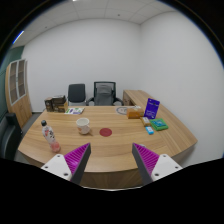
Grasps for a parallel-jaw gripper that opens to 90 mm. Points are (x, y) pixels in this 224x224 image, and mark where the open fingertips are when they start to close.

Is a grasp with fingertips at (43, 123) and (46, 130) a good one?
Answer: Yes

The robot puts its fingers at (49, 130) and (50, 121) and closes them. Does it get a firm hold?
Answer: No

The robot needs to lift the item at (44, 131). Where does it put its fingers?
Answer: [[40, 129], [50, 124]]

